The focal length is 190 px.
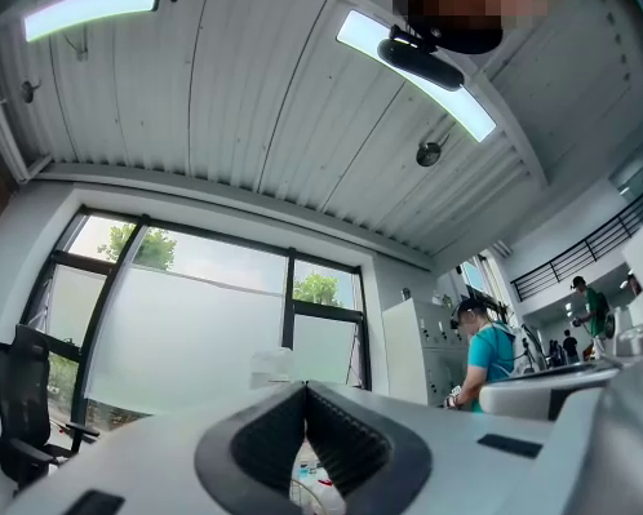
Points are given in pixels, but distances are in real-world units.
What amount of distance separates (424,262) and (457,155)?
1573 mm

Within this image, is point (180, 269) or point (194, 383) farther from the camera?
point (180, 269)

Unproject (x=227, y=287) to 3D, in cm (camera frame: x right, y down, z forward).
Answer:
(-90.6, 27.6, 173.9)

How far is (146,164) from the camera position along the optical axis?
58.16 inches

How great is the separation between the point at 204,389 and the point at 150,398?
1.512 ft

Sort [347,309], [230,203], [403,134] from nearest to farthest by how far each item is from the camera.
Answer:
[403,134]
[230,203]
[347,309]

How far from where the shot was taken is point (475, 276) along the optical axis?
4.806m

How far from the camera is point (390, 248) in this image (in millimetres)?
2503

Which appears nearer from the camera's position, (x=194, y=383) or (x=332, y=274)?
(x=194, y=383)

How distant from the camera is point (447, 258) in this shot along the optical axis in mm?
2730

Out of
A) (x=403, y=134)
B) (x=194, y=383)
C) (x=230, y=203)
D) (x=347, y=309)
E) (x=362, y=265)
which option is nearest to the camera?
(x=194, y=383)

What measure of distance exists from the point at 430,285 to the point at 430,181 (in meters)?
1.550

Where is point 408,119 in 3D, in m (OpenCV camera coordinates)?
(0.716, -1.130, 1.393)

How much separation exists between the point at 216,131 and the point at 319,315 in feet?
6.492

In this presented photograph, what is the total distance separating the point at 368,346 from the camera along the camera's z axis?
1945 millimetres

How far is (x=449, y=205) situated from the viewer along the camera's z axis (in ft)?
6.937

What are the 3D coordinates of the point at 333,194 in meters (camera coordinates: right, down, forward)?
(0.132, -0.663, 2.027)

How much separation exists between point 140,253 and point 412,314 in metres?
2.664

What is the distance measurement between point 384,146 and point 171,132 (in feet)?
6.101

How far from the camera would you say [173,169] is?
160.0cm

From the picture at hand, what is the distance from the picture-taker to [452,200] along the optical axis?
6.707 ft

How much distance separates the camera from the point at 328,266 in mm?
2415

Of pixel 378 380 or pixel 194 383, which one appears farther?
pixel 378 380
